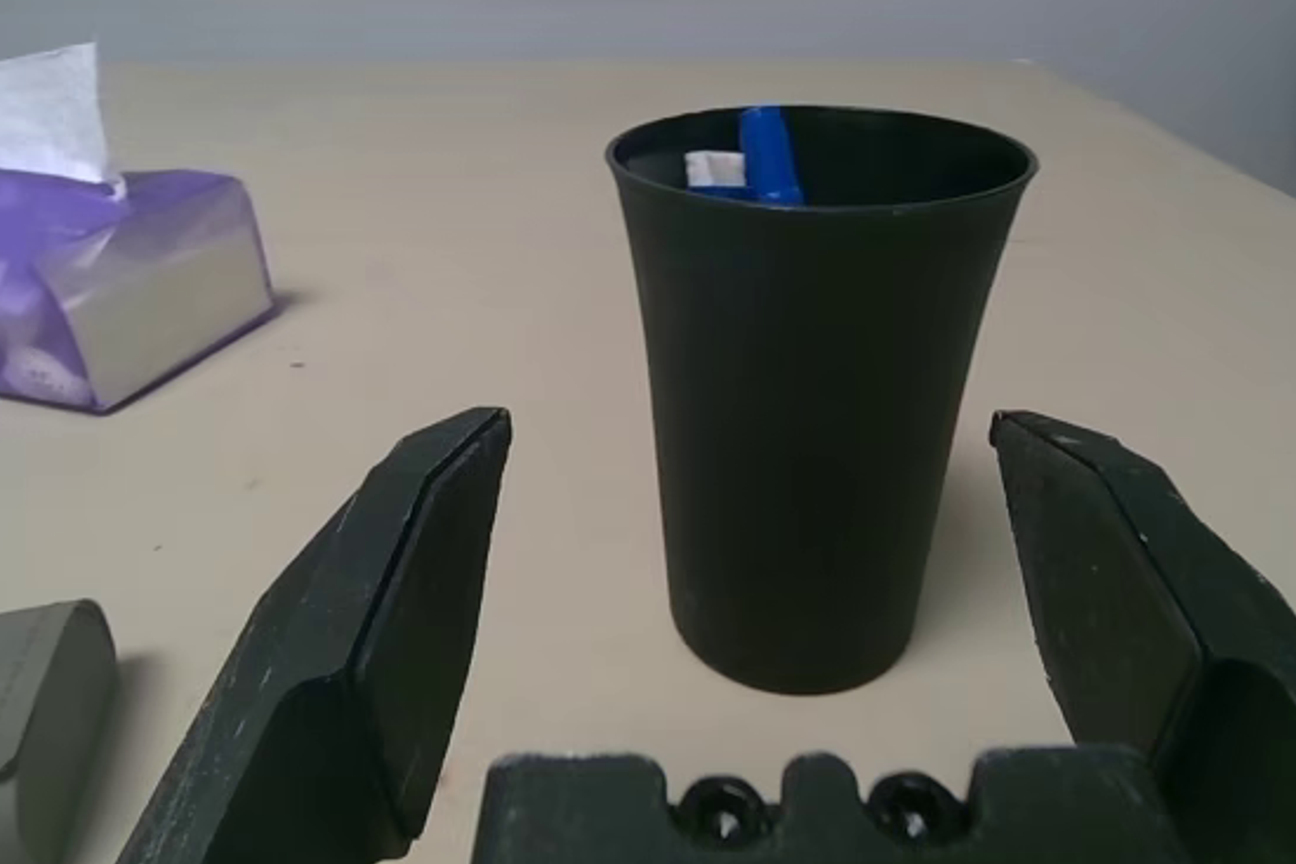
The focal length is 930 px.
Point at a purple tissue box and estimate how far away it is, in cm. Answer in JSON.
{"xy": [67, 293], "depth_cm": 31.0}
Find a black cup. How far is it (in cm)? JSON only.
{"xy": [811, 328], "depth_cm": 16.5}
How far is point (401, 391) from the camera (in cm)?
34.0
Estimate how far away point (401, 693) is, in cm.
8.7
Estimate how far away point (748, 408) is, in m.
0.18
